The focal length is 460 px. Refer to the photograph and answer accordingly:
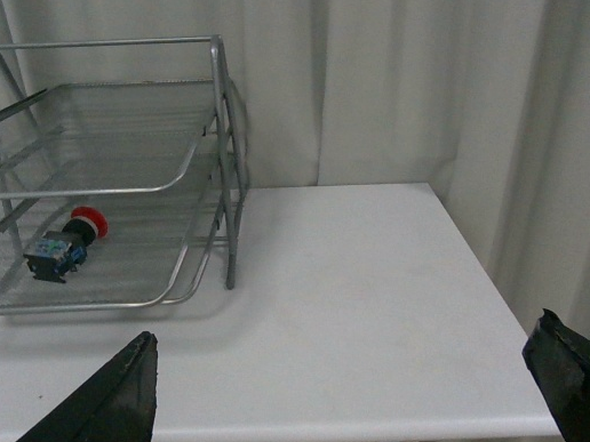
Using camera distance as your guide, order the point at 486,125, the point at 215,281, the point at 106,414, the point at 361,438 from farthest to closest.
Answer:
1. the point at 486,125
2. the point at 215,281
3. the point at 361,438
4. the point at 106,414

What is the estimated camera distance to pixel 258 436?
370 mm

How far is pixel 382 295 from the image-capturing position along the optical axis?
1.722 ft

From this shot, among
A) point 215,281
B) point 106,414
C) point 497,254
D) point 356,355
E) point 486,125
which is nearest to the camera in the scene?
point 106,414

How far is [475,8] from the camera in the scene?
62.1cm

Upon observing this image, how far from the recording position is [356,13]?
621 mm

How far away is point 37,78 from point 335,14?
42.5 cm

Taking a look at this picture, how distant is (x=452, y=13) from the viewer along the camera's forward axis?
63.1 centimetres

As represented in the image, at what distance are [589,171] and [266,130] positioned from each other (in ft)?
1.593

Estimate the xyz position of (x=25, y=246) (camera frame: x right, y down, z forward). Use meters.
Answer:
(-0.350, 0.033, 0.582)

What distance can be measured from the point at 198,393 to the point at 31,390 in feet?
0.519

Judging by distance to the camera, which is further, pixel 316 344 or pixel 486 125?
pixel 486 125

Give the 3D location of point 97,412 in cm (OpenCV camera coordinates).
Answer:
(-3.2, 3.2, 7.3)

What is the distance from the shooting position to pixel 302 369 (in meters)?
0.432

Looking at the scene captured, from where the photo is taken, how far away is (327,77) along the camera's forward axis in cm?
66.6

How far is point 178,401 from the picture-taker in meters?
0.401

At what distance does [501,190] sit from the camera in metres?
0.691

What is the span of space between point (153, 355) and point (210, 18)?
0.593 m

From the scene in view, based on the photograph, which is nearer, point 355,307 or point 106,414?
point 106,414

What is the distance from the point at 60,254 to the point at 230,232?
20.7 centimetres

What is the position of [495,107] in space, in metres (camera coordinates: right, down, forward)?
(0.282, -0.159, 0.644)

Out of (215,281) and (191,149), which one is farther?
(215,281)

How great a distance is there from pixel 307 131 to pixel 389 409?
0.447 metres
